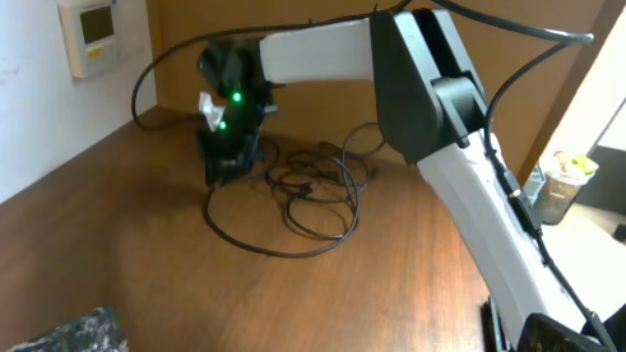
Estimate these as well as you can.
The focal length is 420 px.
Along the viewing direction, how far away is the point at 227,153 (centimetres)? 61.9
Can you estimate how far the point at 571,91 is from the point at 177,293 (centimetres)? 73.9
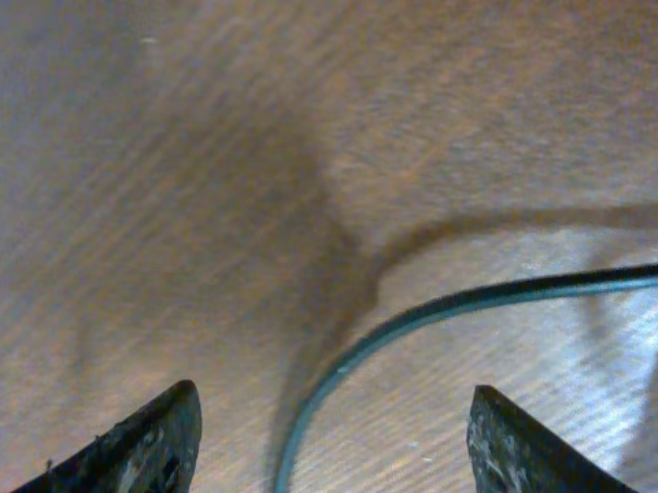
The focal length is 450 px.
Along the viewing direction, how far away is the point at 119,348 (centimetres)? 16.0
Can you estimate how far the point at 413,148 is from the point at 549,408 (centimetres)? 8.8
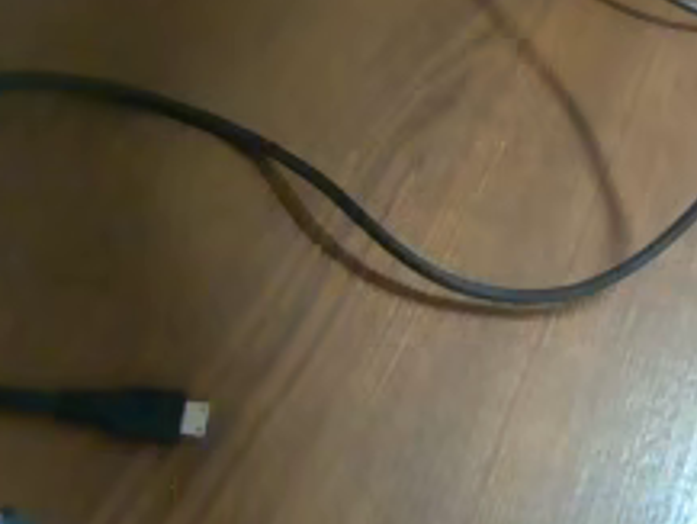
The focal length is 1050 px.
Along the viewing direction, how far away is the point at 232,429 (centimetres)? 35.5
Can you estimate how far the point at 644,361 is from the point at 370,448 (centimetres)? 11.1
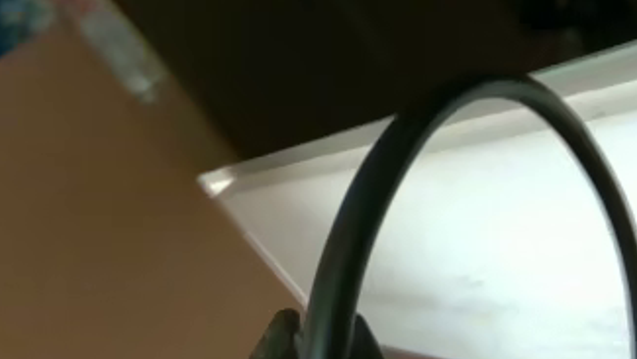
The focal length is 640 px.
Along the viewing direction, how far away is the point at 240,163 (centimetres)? 108.7
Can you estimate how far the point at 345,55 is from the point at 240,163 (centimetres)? 34.6
